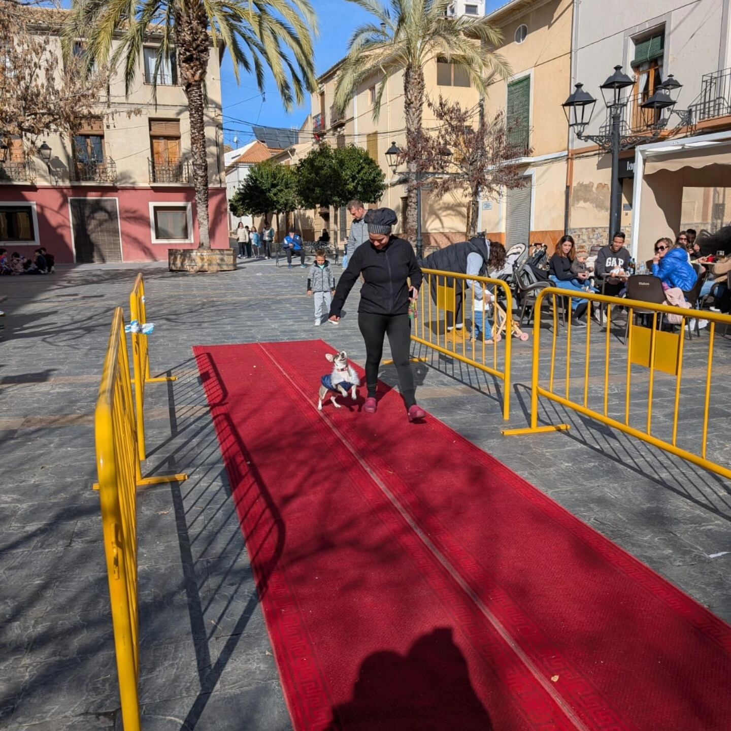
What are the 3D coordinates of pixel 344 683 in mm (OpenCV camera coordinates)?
(-81, 1217, 2723)

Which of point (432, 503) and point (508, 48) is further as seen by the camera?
point (508, 48)

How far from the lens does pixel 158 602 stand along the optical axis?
3291mm

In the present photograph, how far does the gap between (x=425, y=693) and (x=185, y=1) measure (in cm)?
2288

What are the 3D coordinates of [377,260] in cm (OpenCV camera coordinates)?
(10, -87, 591)

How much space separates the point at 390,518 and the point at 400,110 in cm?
3392

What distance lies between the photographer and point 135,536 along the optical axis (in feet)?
10.2

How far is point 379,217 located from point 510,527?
283cm

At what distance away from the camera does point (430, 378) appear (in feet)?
25.6

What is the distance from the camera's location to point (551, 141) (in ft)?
80.2

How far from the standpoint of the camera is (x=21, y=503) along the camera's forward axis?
4441 millimetres

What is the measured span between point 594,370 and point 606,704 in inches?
226

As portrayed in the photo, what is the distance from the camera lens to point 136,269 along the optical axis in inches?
1092

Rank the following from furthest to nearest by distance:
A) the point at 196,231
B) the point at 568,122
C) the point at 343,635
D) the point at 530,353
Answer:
the point at 196,231, the point at 568,122, the point at 530,353, the point at 343,635

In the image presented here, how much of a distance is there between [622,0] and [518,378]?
17.6 metres

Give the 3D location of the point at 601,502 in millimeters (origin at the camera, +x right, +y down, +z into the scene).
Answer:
(1452, 846, 4383)

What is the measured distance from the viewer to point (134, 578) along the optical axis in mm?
2697

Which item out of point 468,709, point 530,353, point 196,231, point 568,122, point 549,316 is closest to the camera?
point 468,709

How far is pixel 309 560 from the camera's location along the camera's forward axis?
3680 mm

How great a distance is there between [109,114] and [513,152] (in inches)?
738

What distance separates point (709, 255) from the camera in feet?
60.4

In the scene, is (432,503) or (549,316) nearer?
(432,503)

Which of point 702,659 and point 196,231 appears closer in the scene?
point 702,659
